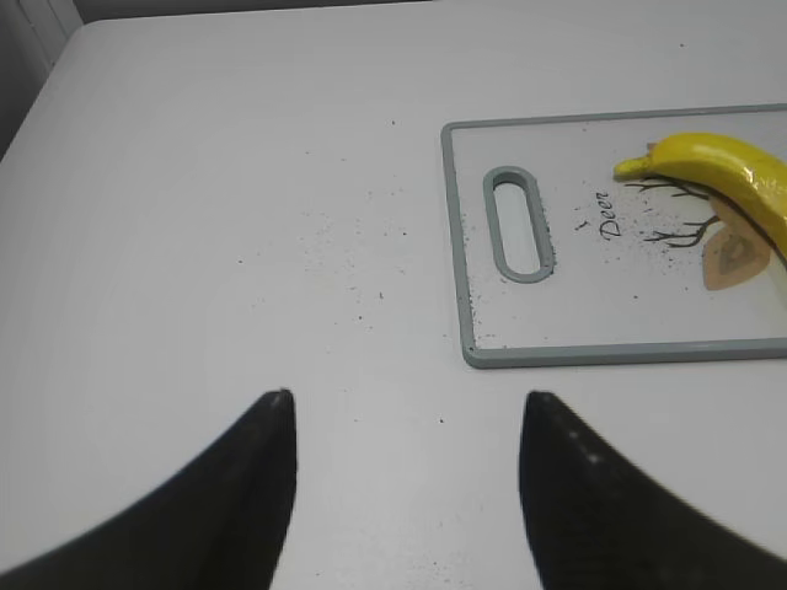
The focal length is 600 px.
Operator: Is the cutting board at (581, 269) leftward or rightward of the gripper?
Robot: right
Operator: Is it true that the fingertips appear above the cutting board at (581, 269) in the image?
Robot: no
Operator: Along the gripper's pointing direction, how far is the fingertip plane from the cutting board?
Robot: 27.9 cm
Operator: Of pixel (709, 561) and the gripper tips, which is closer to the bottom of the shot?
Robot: pixel (709, 561)
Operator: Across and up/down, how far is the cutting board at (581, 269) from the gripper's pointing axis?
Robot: 11.9 cm to the right, 6.4 cm down
